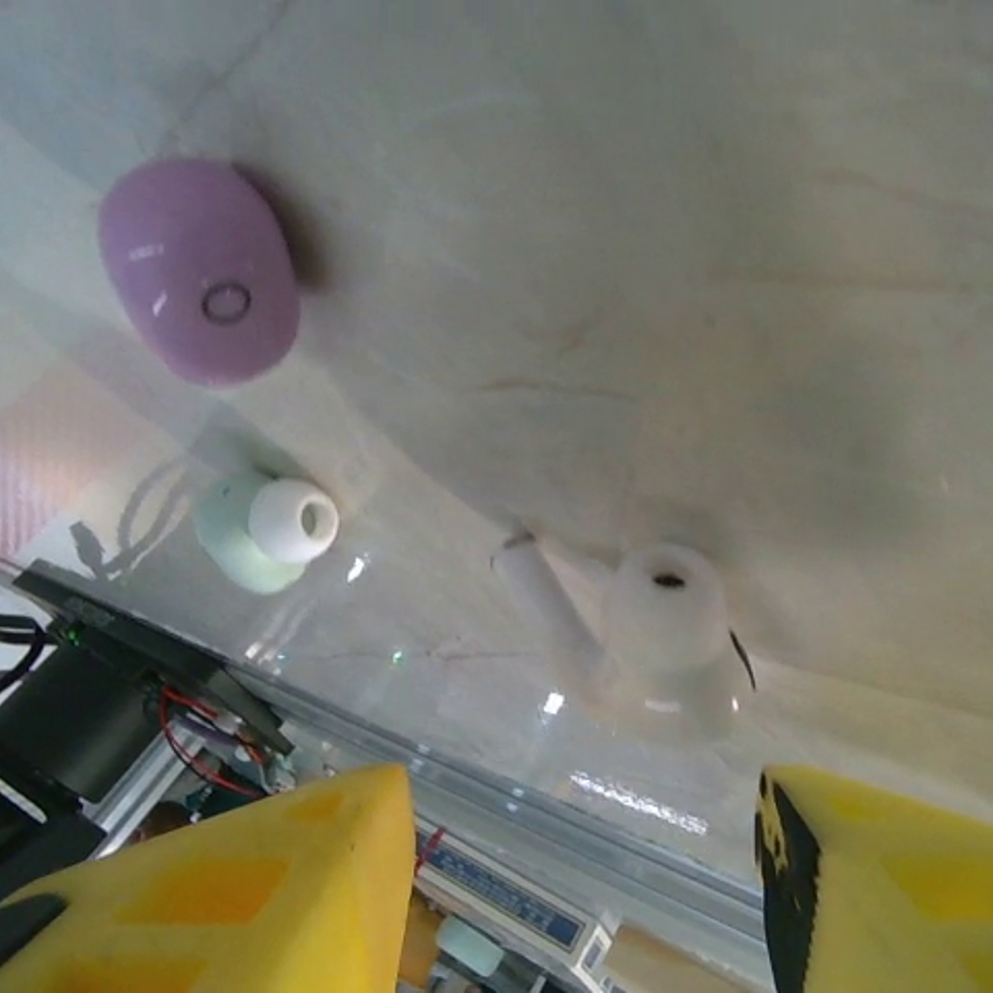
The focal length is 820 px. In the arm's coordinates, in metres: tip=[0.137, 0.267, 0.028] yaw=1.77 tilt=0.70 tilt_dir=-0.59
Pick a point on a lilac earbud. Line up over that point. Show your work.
Lilac earbud: at (195, 257)
Going straight down, the gripper lands at: (664, 660)
Gap right in the image: about -0.042 m
Gap up in the image: about 0.053 m
Image right, in the arm's axes = (cos(yaw), sin(yaw)) = (cos(1.77), sin(1.77)) = (-0.198, 0.980)
Image up, in the arm's axes = (-sin(yaw), cos(yaw)) = (-0.980, -0.198)
Move = gap right * image right + gap up * image up = -0.042 * (-0.198, 0.980) + 0.053 * (-0.980, -0.198) = (-0.044, -0.052) m
New position = tip + move = (0.137, 0.267) + (-0.044, -0.052) = (0.093, 0.215) m
Length of the move = sqrt((-0.044)^2 + (-0.052)^2) = 0.068 m
Already lined up (within 0.02 m)? 0.068 >= 0.02, so no
